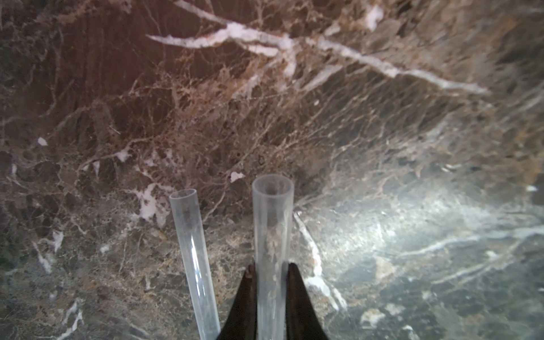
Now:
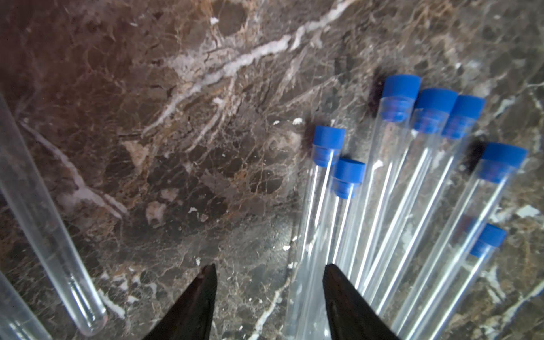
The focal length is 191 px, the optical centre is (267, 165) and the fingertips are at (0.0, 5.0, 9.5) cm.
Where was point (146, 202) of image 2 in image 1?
[368, 307]
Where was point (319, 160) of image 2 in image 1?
out of view
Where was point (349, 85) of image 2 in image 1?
out of view
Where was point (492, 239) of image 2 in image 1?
out of view
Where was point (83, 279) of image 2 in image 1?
out of view
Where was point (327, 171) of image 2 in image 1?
out of view
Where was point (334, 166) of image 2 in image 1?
out of view
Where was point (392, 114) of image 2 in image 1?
out of view
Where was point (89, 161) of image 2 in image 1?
[336, 260]
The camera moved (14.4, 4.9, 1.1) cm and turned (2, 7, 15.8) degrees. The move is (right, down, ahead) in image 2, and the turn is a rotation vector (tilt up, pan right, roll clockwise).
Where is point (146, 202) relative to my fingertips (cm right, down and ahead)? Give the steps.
Match in image 1: (368, 307)
Lens distortion: small
With the camera's turn undone = (368, 307) rotated by (-2, -7, -15.8) degrees = (375, 279)
Parallax in x = 375 − 146 = 229 px
Pixels from centre = 375 − 267 = 108 px
Depth = (focal length × move right − pixels from centre × move ahead) ÷ parallax = (191 × 14.4 − 108 × 1.1) ÷ 229 = (2750.4 − 118.8) ÷ 229 = 2631.6 ÷ 229 = 11.5 cm
Right of the camera = (x − centre x) × depth ÷ focal length = (146 − 267) × 11.5 ÷ 191 = -7.3 cm
Down from the camera = (y − centre y) × depth ÷ focal length = (202 − 165) × 11.5 ÷ 191 = 2.2 cm
From the fingertips = (right, down, depth) − fingertips = (-7.3, 2.2, 11.5) − (0.0, 5.0, 9.5) = (-7.3, -2.8, 2.0) cm
Would the fingertips close on that exact spot? no
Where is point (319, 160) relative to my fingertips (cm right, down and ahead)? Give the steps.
Match in image 1: out of view, so can't triangulate
Depth ≈ 10.3 cm
Right of the camera = (x − centre x) × depth ÷ focal length = (319 − 267) × 10.3 ÷ 191 = 2.8 cm
Down from the camera = (y − centre y) × depth ÷ focal length = (160 − 165) × 10.3 ÷ 191 = -0.3 cm
From the fingertips = (right, down, depth) − fingertips = (2.8, -0.3, 10.3) − (0.0, 5.0, 9.5) = (2.8, -5.3, 0.8) cm
Would the fingertips close on that exact spot? no
